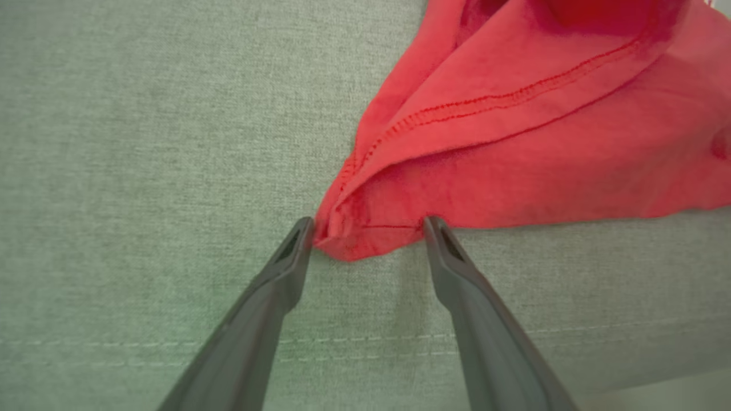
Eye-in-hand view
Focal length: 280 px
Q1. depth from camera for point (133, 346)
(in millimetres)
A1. The camera is 86 millimetres from point (133, 346).

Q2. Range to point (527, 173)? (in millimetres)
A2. About 110 millimetres from the camera.

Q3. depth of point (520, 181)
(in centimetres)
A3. It's roughly 11.1 centimetres from the lens.

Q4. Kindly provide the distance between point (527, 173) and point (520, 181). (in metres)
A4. That's roughly 0.004 metres.

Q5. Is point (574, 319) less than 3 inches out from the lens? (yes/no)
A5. No.

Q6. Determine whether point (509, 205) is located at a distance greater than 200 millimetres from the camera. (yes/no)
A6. No.

